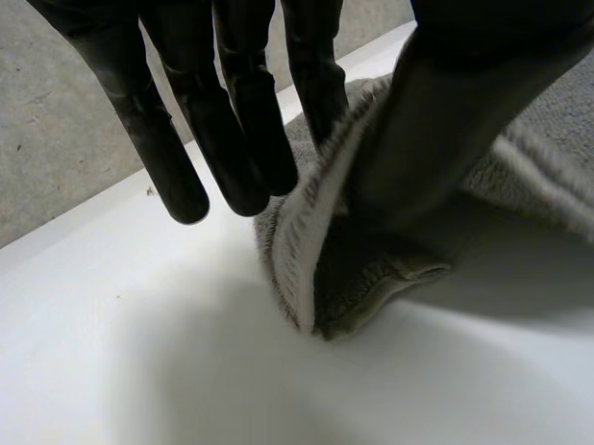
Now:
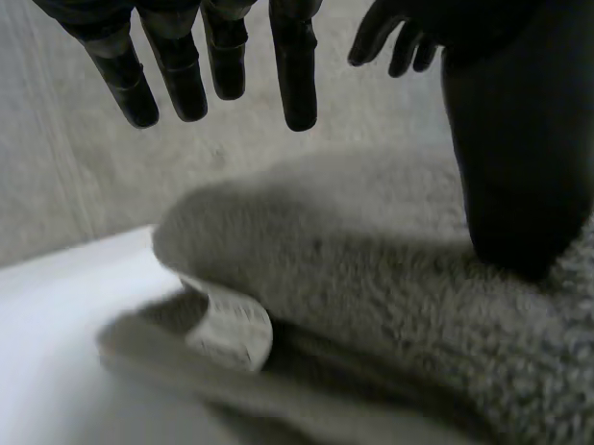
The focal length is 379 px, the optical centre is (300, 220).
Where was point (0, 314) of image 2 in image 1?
[25, 257]
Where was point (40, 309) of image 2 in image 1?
[63, 248]
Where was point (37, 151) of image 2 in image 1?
[27, 109]
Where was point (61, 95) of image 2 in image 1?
[42, 54]
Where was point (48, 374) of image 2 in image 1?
[94, 288]
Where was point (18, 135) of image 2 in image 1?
[8, 95]
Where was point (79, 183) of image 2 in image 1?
[70, 138]
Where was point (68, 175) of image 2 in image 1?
[60, 131]
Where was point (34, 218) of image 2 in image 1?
[33, 173]
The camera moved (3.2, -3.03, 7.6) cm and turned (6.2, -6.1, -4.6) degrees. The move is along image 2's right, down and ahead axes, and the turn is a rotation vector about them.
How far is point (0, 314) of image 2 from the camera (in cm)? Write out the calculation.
In image 1: (25, 257)
Lens distortion: small
With the camera's turn undone = (25, 257) rotated by (-6.2, 6.1, 4.6) degrees = (76, 275)
Shift in x = 76 − 0 = 76 px
Pixels from centre = 76 − 300 = -224 px
Depth = (focal length × move right − pixels from centre × move ahead) / shift = (379 × 3.2 − (-224) × 7.6) / 76 = (1212.8 − (-1702.4)) / 76 = 2915.2 / 76 = 38.4 cm
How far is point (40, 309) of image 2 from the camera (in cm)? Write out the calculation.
In image 1: (63, 248)
Lens distortion: small
With the camera's turn undone = (63, 248) rotated by (-6.2, 6.1, 4.6) degrees = (111, 270)
Shift in x = 111 − 40 = 71 px
Pixels from centre = 111 − 300 = -189 px
Depth = (focal length × move right − pixels from centre × move ahead) / shift = (379 × 3.2 − (-189) × 7.6) / 71 = (1212.8 − (-1436.4)) / 71 = 2649.2 / 71 = 37.3 cm
